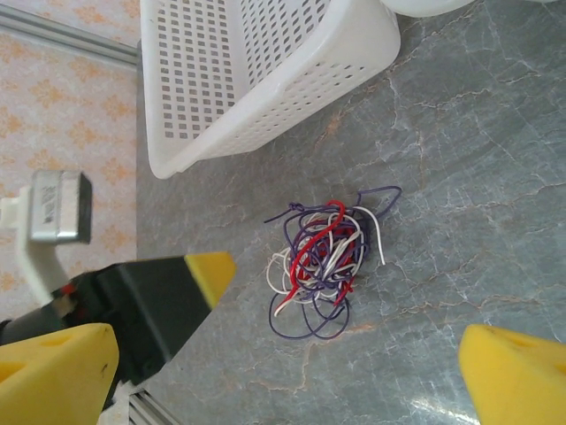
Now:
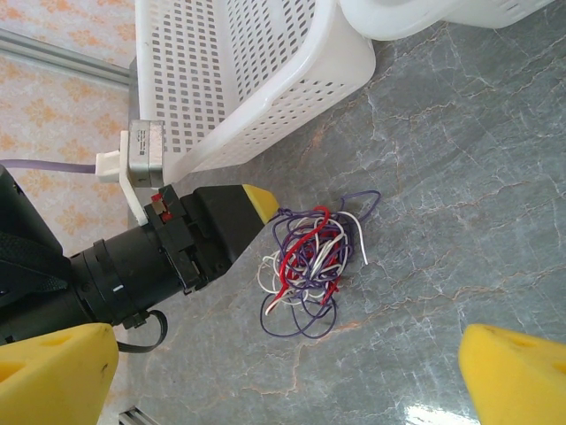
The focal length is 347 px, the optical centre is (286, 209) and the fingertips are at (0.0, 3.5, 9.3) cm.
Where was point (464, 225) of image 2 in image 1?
[496, 227]
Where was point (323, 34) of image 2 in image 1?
[345, 10]
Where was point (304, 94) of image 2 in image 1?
[320, 78]
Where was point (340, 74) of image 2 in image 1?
[360, 56]
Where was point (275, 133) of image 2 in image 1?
[287, 119]
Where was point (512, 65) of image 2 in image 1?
[562, 45]
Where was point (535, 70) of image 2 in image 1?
out of view
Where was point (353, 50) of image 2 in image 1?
[376, 29]
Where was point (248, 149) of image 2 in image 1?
[259, 136]
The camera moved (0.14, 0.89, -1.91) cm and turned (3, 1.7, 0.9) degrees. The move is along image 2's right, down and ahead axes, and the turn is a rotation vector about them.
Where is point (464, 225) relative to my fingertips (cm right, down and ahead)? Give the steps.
Match in image 1: (496, 227)
Lens distortion: small
Corrected for the turn = (496, 227) rotated by (-3, -1.7, -0.9) degrees = (483, 242)
Disparity in x = 483 − 464 = 19 px
Pixels from centre = 483 − 286 = 197 px
Depth = (focal length × move right − pixels from centre × move ahead) ÷ disparity = (347 × 0.14 − 197 × (-1.91)) ÷ 19 = (48.58 − (-376.27)) ÷ 19 = 424.85 ÷ 19 = 22.4 cm
Right of the camera = (x − centre x) × depth ÷ focal length = (464 − 286) × 22.4 ÷ 347 = 11.5 cm
Down from the camera = (y − centre y) × depth ÷ focal length = (225 − 209) × 22.4 ÷ 347 = 1.0 cm
From the fingertips = (right, down, depth) − fingertips = (11.5, 1.0, 22.4) − (0.0, 3.5, 9.3) = (11.5, -2.5, 13.1) cm
Between the fingers? no
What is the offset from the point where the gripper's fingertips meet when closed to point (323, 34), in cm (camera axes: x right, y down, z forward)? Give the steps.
Match in image 1: (345, 10)
Lens distortion: small
Corrected for the turn = (345, 10) rotated by (-3, -1.7, -0.9) degrees = (330, 33)
Disparity in x = 330 − 323 = 7 px, too small to triangulate
Estimated depth ≈ 17.8 cm
Right of the camera = (x − centre x) × depth ÷ focal length = (323 − 286) × 17.8 ÷ 347 = 1.9 cm
Down from the camera = (y − centre y) × depth ÷ focal length = (34 − 209) × 17.8 ÷ 347 = -9.0 cm
From the fingertips = (right, down, depth) − fingertips = (1.9, -9.0, 17.8) − (0.0, 3.5, 9.3) = (1.9, -12.5, 8.5) cm
Between the fingers? no
